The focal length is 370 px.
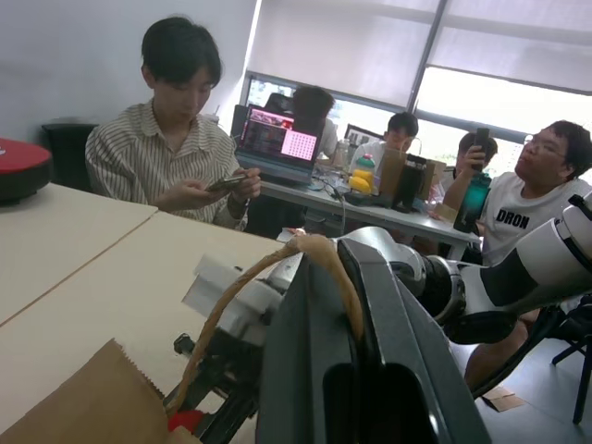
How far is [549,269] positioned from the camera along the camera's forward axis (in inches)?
12.17

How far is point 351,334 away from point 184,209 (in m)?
0.919

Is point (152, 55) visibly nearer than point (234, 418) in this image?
No

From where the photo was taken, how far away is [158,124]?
3.033 ft

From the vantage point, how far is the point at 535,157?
3.828 ft

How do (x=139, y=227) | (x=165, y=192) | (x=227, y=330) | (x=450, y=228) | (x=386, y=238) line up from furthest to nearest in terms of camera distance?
(x=450, y=228) → (x=165, y=192) → (x=139, y=227) → (x=386, y=238) → (x=227, y=330)

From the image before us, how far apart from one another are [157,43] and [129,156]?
27.6 centimetres

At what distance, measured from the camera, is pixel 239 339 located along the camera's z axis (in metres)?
0.192

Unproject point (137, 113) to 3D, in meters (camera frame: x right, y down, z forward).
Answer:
(-0.412, -0.281, 0.920)

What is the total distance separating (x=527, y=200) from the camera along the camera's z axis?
1.240 m

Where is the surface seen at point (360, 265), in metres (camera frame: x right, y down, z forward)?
(0.013, 0.009, 0.078)

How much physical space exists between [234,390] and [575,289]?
29.1 centimetres

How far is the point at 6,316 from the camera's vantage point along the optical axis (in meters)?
0.370

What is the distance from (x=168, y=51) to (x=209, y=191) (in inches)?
13.24

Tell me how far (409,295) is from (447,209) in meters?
1.435

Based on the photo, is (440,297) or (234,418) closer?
(234,418)

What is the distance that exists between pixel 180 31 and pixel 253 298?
83.5 centimetres

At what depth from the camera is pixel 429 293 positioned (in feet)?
1.132

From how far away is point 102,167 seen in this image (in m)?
0.896

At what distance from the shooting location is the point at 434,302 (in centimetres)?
34.7

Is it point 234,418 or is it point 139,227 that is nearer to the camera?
point 234,418

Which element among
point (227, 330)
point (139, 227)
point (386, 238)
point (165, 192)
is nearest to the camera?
point (227, 330)

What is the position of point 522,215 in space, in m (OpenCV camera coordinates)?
(0.767, -0.025, 1.244)
